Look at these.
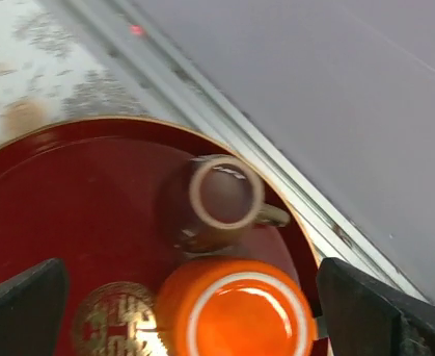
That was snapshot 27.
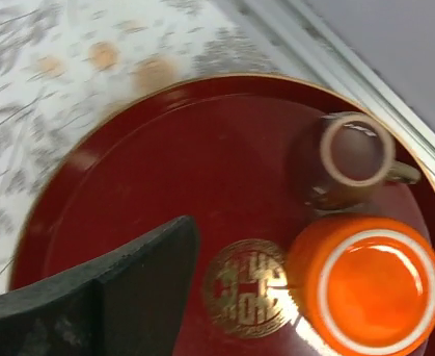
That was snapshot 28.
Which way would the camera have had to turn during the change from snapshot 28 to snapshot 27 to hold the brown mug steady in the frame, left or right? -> left
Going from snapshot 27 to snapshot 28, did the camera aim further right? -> no
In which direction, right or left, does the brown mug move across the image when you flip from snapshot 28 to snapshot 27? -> left
